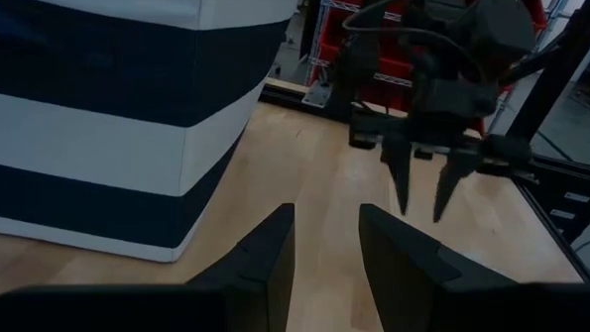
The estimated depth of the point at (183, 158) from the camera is 23.6 centimeters.
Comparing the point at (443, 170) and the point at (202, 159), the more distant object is the point at (443, 170).
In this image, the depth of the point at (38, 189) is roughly 25.9 centimeters.
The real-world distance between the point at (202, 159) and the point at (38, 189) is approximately 13.3 centimeters.
